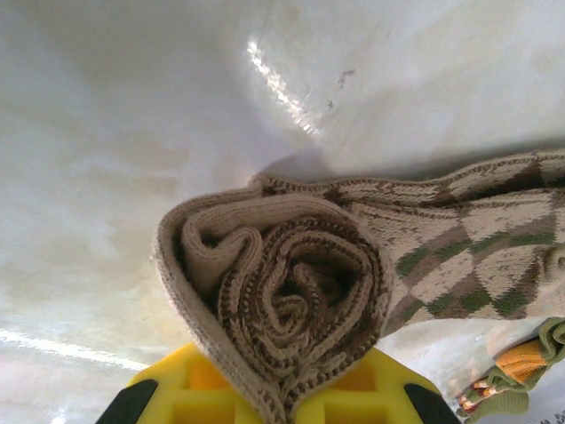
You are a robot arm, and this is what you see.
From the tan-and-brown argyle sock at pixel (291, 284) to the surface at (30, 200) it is 2 inches.
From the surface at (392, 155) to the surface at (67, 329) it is 4 inches.
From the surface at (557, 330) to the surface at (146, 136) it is 12 inches.
